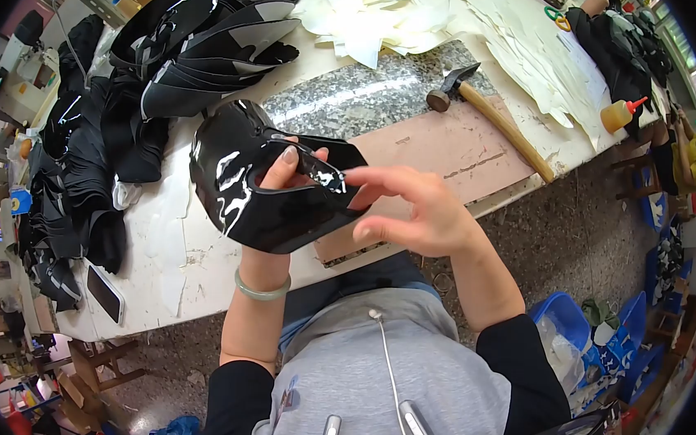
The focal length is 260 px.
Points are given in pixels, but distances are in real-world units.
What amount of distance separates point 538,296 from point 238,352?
1378mm

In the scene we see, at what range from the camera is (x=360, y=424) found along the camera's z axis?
182 mm

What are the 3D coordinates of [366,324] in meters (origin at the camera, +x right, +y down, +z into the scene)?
(0.028, 0.157, 0.350)

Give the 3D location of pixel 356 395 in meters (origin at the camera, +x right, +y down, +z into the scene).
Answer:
(0.010, 0.184, 0.216)

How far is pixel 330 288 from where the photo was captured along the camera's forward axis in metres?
0.477

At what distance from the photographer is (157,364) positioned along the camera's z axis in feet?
3.377

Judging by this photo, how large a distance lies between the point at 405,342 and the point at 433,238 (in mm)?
149

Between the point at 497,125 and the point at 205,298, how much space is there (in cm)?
55.1

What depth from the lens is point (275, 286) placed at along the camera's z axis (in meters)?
0.276

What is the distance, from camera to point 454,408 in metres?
0.169

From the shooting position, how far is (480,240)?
22.3 cm

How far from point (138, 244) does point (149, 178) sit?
0.441 ft

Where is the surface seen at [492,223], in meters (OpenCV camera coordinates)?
(0.670, 0.028, 1.046)

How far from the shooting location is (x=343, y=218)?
24.7 centimetres

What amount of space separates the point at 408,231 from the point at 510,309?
202 mm

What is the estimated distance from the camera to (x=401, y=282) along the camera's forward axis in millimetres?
443

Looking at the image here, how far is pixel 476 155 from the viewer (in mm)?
339
